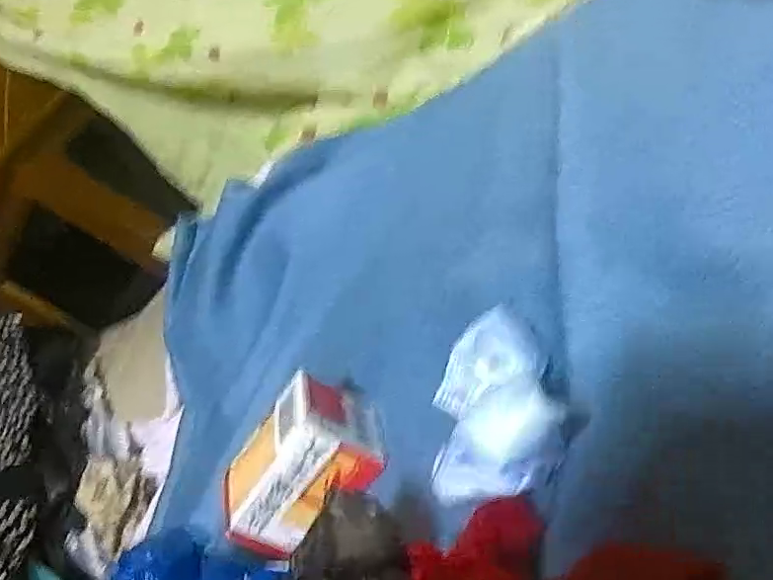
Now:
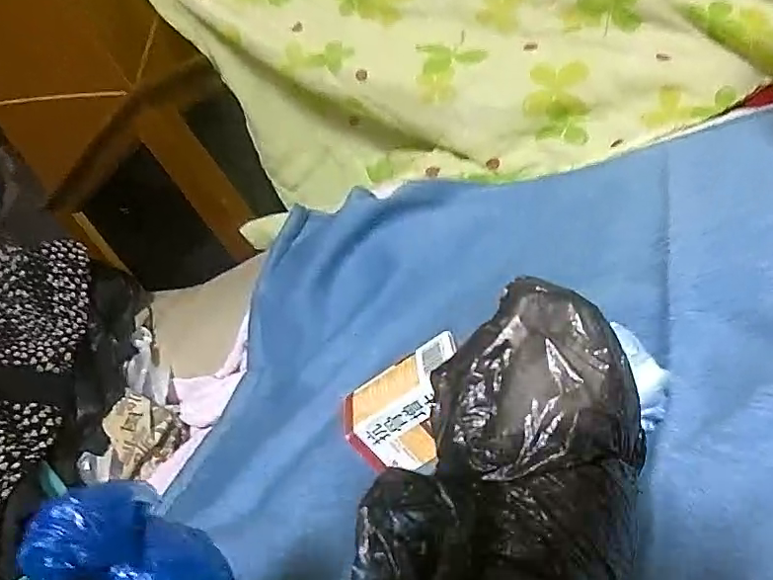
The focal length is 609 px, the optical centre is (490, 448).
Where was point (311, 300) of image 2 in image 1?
[216, 320]
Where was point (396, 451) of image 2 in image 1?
[283, 531]
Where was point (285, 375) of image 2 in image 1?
[211, 411]
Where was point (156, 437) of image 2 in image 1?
[127, 497]
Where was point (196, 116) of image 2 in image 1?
[79, 148]
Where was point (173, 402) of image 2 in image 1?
[135, 452]
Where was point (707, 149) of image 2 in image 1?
[606, 18]
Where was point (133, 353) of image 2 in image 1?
[86, 414]
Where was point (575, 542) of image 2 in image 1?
moved
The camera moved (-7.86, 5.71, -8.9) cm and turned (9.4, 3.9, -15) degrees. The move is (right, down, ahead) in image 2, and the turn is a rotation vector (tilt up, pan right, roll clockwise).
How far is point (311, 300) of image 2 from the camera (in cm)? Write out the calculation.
Match in image 1: (216, 320)
Lens distortion: too large to triangulate
Depth by eye ~ 63.5 cm
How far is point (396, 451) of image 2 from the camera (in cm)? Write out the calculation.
Match in image 1: (283, 531)
Lens distortion: too large to triangulate
Depth by eye ~ 36.7 cm
